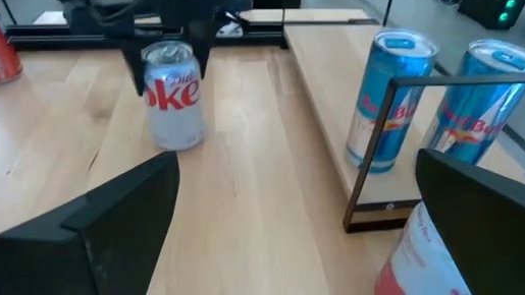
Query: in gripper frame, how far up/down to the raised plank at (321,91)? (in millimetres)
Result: down: 79 mm
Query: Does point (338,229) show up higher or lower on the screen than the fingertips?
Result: lower
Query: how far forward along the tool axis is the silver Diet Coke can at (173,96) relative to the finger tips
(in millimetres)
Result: ~245 mm
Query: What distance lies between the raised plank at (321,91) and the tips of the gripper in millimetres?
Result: ~354 mm
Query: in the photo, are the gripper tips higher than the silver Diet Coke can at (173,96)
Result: no
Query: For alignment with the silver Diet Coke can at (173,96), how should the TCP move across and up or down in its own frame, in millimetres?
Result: left: 109 mm / down: 56 mm
